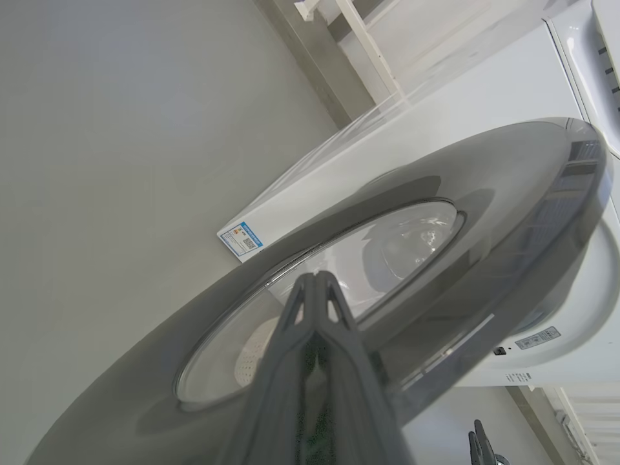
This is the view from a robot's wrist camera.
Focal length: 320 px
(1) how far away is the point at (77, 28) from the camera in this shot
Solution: about 23.5 inches
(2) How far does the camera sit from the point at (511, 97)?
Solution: about 12.7 inches
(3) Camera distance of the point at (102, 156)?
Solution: about 23.3 inches
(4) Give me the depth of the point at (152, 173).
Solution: about 25.7 inches
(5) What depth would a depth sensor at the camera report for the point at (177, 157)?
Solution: about 27.5 inches
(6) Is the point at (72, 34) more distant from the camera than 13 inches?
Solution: yes
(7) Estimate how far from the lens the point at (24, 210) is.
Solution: about 19.7 inches
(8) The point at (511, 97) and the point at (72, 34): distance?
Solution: about 29.6 inches
